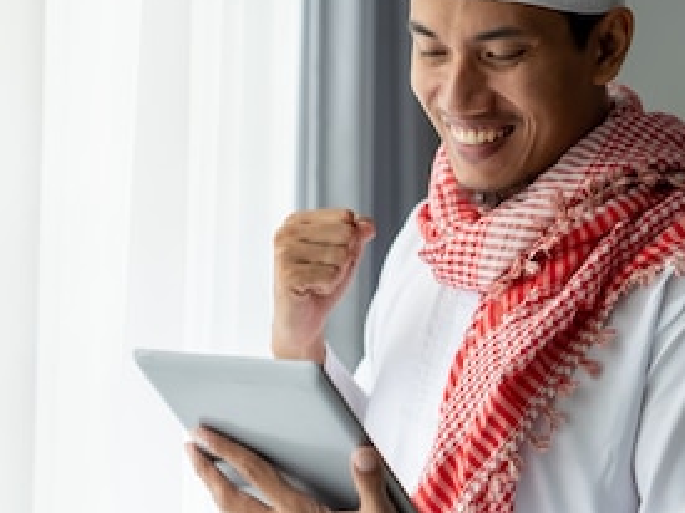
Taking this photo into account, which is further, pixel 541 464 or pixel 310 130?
pixel 310 130

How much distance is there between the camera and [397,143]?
111 inches

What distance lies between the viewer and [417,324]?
159cm

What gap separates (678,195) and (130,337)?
0.64 m

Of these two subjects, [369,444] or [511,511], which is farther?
[511,511]

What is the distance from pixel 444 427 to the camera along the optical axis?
142cm

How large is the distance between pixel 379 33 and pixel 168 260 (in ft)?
3.25

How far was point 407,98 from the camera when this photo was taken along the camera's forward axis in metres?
2.83

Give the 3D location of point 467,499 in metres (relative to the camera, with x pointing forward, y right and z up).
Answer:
(1.36, 0.12, -0.23)

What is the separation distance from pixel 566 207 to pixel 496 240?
84 mm

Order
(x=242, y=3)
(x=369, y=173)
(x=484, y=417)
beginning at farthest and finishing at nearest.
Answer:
(x=369, y=173), (x=242, y=3), (x=484, y=417)

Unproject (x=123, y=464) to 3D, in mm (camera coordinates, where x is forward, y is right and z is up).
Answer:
(1650, -247, -234)

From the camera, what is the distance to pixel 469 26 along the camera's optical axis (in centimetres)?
140

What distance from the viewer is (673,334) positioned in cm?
131

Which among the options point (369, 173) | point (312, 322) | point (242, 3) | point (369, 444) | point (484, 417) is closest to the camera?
point (369, 444)

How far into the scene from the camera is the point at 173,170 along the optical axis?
1.78 meters

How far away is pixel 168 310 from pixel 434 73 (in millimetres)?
511

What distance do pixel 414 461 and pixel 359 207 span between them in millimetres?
974

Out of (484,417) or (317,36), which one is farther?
(317,36)

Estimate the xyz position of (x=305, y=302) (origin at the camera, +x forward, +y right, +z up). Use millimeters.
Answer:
(1621, -41, -51)

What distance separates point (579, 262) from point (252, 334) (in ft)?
2.61

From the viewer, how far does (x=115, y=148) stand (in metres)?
1.61

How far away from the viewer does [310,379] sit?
1.07 m
